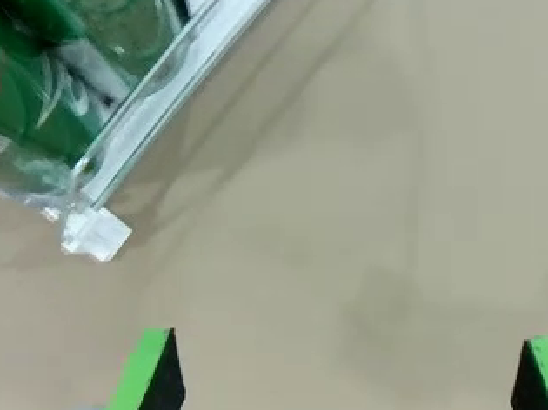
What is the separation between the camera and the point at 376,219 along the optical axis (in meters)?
0.274

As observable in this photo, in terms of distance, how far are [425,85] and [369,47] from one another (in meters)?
0.031

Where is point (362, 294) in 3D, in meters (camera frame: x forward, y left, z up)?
(0.272, -0.039, -0.040)

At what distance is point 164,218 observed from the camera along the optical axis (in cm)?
27.5

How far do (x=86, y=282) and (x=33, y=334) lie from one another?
37 millimetres

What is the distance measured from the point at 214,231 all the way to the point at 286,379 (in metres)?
0.072

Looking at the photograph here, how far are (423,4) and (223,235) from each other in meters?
0.143

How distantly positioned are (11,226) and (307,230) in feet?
0.451

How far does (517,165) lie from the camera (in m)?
0.275

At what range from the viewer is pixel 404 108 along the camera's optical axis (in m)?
0.277

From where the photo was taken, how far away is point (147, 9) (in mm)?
201

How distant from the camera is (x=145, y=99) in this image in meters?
0.263

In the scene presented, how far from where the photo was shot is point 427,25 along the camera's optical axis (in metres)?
0.280

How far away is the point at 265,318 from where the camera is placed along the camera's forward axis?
27.2 centimetres

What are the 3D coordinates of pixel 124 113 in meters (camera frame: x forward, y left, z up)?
(0.253, 0.062, 0.037)

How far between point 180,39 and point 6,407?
189mm

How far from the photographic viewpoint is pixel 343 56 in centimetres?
27.9

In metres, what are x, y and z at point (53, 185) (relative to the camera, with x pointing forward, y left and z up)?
(0.237, 0.087, 0.007)
